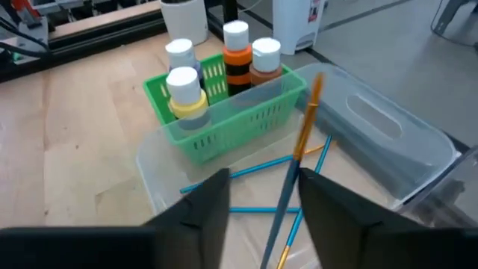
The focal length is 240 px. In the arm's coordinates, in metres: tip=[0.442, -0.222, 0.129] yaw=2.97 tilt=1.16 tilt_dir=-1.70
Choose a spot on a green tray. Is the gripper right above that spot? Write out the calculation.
Green tray: pixel (241, 122)
Going straight down, the gripper lands at: (266, 264)
Offset right in the image ≈ -0.015 m
Offset up in the image ≈ 0.111 m
Image right, in the arm's axes = (cos(yaw), sin(yaw)) = (cos(2.97), sin(2.97)) = (-0.985, 0.171)
Image up, in the arm's axes = (-sin(yaw), cos(yaw)) = (-0.171, -0.985)
Move = offset right × image right + offset up × image up = -0.015 × (-0.985, 0.171) + 0.111 × (-0.171, -0.985) = (-0.004, -0.112) m
Goal = tip + move = (0.442, -0.222) + (-0.004, -0.112) = (0.438, -0.334) m
Distance to move = √((-0.004)² + (-0.112)²) = 0.112 m
Lined up (within 0.02 m)? 0.112 ≥ 0.02, so no
